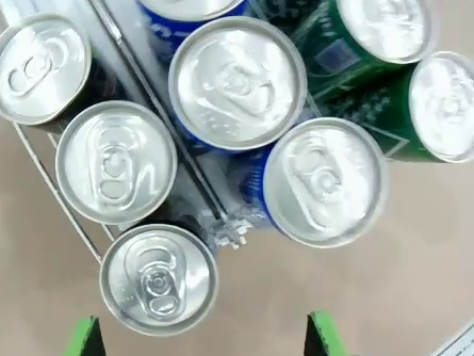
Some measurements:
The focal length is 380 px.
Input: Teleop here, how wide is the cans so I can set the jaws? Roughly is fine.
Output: 0.05 m.
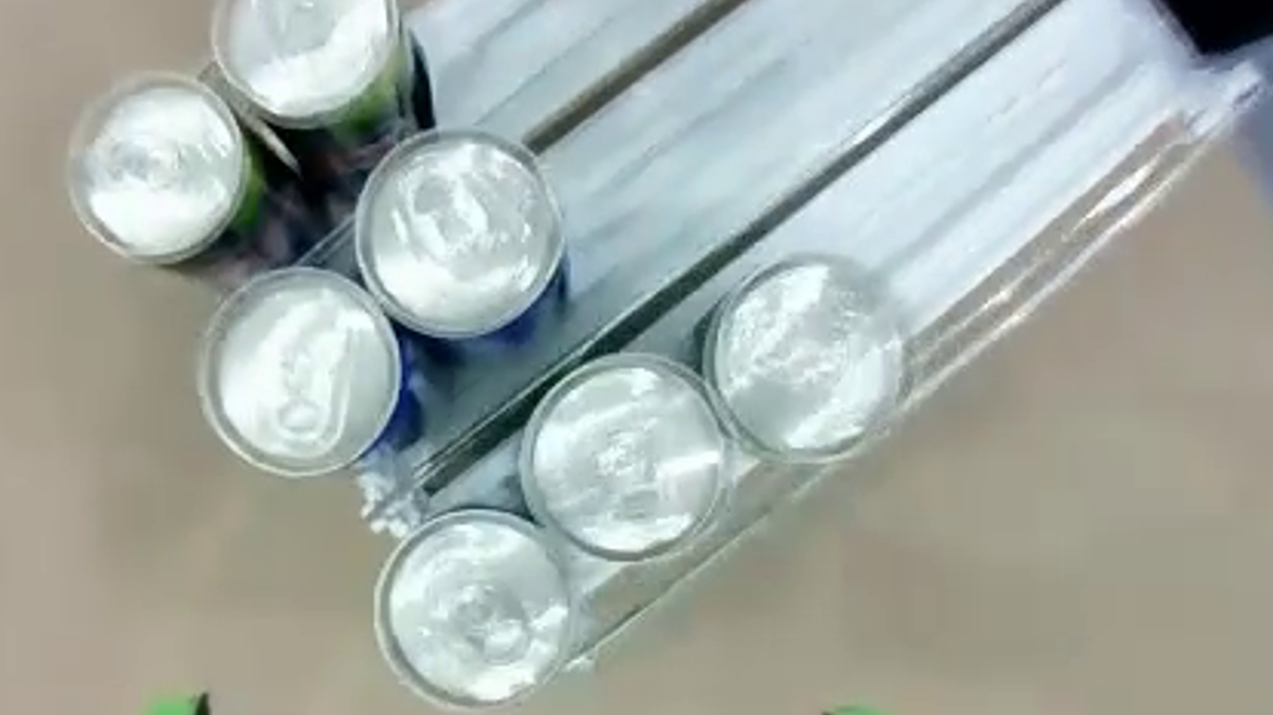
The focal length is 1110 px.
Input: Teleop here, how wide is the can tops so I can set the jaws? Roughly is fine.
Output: 0.05 m.
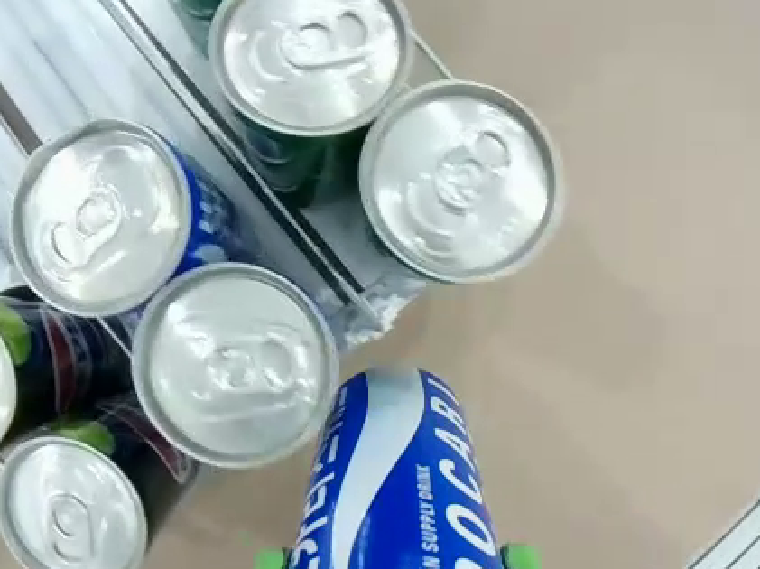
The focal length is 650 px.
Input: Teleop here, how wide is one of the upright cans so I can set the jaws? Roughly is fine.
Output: 0.05 m.
